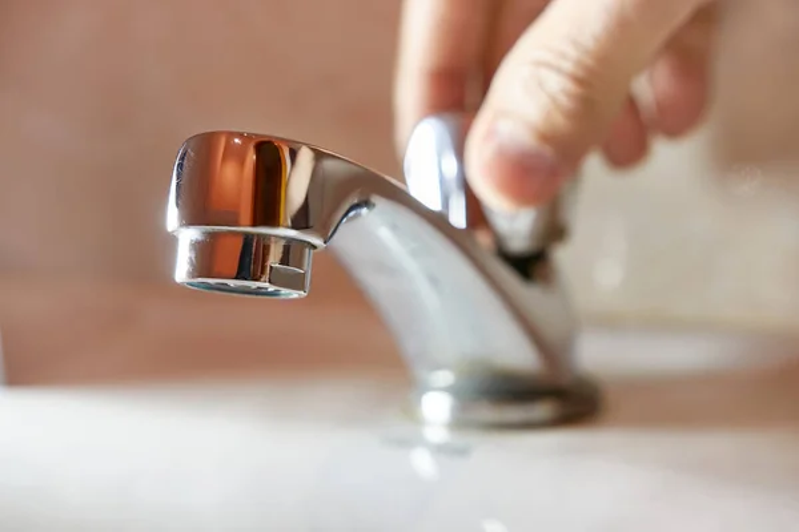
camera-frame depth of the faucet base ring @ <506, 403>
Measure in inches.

14.1 in

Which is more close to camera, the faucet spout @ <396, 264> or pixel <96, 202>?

The faucet spout @ <396, 264>

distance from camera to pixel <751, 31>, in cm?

46.0 cm

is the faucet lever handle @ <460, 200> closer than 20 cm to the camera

Nope

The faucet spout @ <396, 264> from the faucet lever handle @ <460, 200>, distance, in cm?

2.5 cm

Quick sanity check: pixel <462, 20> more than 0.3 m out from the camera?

Yep

